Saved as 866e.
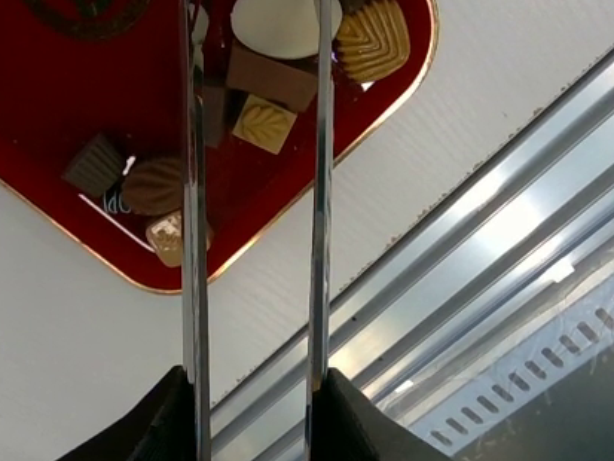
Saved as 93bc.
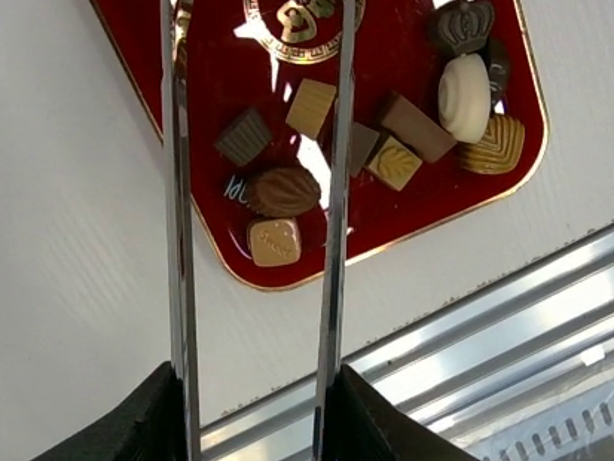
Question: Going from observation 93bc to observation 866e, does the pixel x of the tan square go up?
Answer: no

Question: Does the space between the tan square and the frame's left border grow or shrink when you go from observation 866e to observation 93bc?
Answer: grow

